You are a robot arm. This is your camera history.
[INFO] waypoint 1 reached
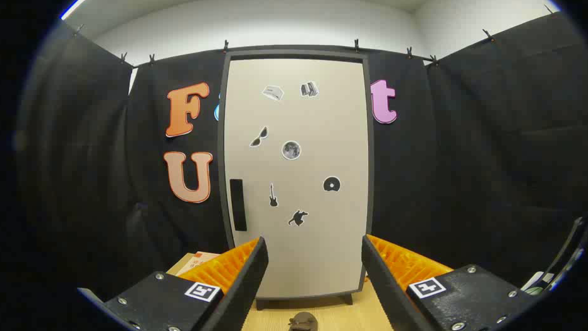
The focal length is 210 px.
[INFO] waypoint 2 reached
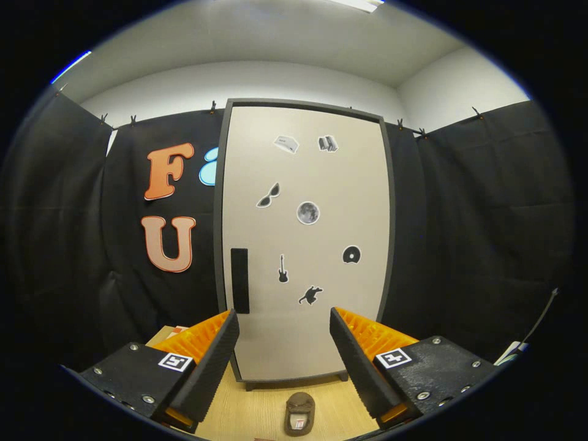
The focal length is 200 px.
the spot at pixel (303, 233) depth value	0.34m
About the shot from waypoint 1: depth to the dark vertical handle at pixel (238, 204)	0.43m
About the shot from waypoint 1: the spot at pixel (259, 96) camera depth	0.43m
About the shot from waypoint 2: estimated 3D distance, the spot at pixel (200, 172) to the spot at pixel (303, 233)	0.68m
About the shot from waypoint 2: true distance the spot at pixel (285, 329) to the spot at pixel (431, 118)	1.62m
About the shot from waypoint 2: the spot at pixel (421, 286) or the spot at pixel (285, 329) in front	the spot at pixel (285, 329)
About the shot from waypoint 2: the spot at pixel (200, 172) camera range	0.80m
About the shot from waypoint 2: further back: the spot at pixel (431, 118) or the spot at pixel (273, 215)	the spot at pixel (431, 118)
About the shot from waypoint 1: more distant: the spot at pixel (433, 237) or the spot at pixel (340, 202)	the spot at pixel (433, 237)
